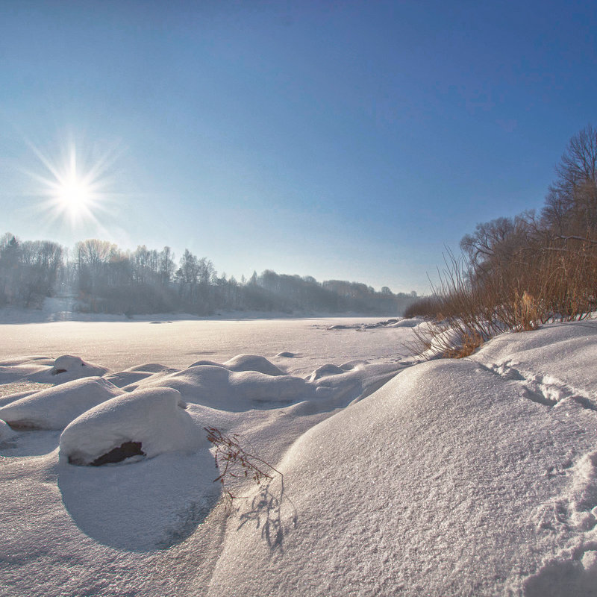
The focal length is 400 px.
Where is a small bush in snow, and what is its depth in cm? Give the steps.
Location: (236, 461)
Edge pixels: (204, 430), (268, 483)
Span in the image = sqrt((268 - 204)^2 + (483 - 430)^2) = 83 px
Real span ≈ 48.0 cm
Depth = focal length * real span / span in the image = 400 * 48.0 / 83 = 231.3 cm
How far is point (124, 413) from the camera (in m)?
2.40
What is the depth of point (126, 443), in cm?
232.9
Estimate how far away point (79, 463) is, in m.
2.25
